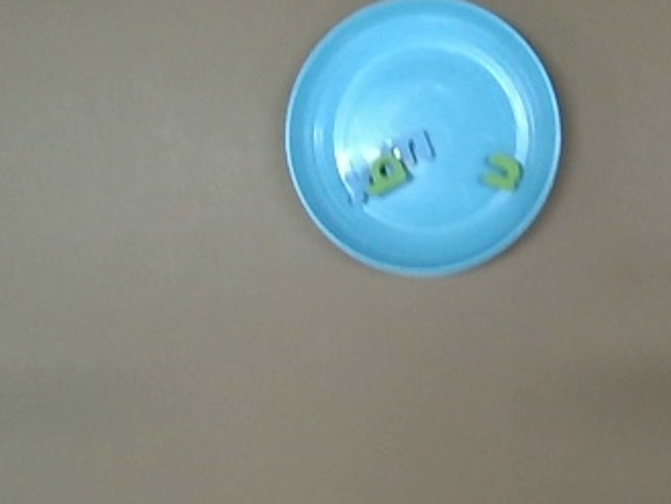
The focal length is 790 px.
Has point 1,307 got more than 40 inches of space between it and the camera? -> no
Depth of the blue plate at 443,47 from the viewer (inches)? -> ~22.7 inches
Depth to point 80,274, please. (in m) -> ~0.663 meters
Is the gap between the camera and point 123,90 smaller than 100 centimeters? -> yes
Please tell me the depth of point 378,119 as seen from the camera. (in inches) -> ~23.4 inches
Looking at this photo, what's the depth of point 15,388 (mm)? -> ~682 millimeters
